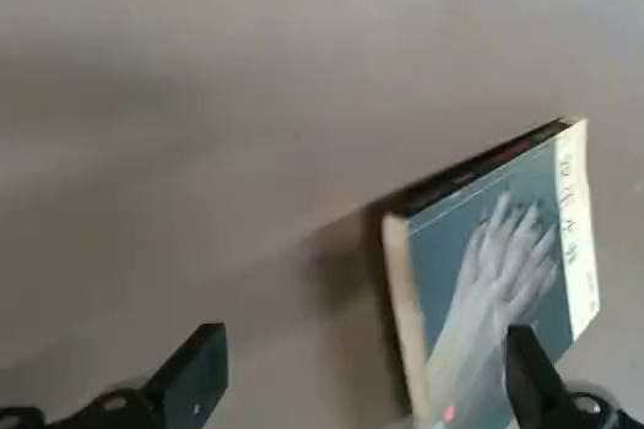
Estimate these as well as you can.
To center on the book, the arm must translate right.
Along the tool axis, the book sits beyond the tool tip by 11.5 centimeters.
